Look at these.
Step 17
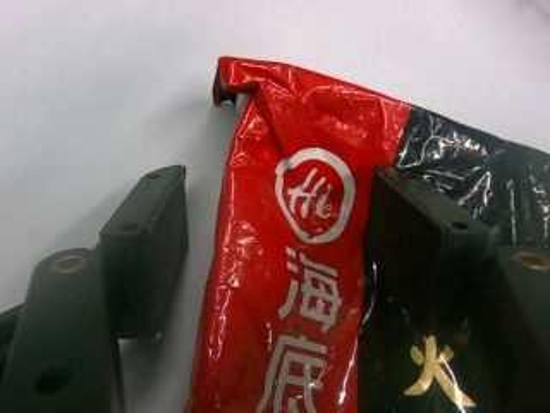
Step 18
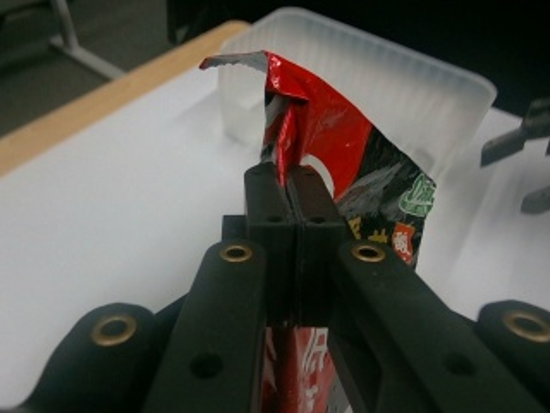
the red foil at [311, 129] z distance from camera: 12.3 centimetres.
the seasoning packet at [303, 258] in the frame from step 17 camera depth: 9.3 centimetres.
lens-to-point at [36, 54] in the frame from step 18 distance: 163.4 centimetres.
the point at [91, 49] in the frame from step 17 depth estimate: 11.4 centimetres.
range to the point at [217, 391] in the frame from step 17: 7.5 centimetres.
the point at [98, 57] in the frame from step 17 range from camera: 11.4 centimetres.
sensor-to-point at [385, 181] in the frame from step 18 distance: 13.3 centimetres.
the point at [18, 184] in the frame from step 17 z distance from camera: 9.7 centimetres.
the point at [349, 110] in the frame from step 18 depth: 12.4 centimetres.
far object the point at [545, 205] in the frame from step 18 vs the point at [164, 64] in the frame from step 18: The point at [164, 64] in the frame from step 18.
